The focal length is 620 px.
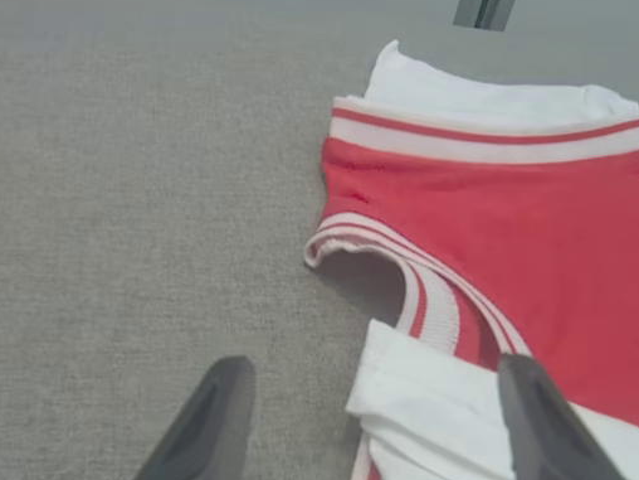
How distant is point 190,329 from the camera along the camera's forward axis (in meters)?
0.188

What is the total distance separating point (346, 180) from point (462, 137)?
54 millimetres

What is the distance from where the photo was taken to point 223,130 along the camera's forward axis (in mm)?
270

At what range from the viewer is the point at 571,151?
0.263 metres

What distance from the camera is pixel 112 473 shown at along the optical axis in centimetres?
15.4

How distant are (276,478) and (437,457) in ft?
0.141

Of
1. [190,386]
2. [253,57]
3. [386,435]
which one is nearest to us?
[386,435]

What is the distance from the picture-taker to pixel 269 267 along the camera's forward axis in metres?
0.211

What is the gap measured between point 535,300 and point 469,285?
0.027 metres

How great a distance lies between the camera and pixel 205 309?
0.639 ft

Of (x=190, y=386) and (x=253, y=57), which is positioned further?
(x=253, y=57)

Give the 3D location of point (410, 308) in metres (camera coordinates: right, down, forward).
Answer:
(0.026, 0.020, 0.176)

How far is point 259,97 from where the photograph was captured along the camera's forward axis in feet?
0.975

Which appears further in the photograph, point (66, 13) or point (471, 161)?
point (66, 13)

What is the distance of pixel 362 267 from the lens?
0.711 feet

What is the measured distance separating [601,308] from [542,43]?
0.284 metres

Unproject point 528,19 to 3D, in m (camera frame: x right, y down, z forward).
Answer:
(0.254, -0.264, 0.763)

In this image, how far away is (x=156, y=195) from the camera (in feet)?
0.759

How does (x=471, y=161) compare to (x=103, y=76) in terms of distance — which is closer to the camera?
(x=471, y=161)

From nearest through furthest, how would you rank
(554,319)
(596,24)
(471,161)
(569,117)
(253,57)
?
(554,319), (471,161), (569,117), (253,57), (596,24)

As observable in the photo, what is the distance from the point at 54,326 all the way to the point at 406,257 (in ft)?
0.346

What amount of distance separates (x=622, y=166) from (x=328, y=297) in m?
0.155

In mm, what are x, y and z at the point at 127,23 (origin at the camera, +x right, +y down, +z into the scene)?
(-97, -110, 347)
